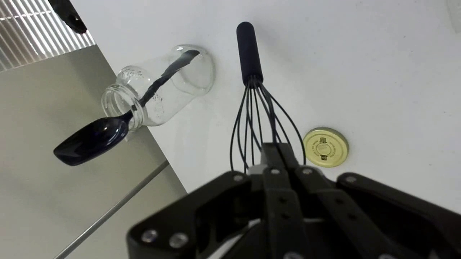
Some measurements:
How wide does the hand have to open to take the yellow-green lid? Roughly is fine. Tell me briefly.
Approximately 0.06 metres.
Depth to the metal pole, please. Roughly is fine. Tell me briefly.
0.60 metres from the camera.
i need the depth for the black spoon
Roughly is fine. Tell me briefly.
Roughly 0.30 metres.
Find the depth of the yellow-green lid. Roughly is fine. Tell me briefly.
Depth: 0.40 metres.
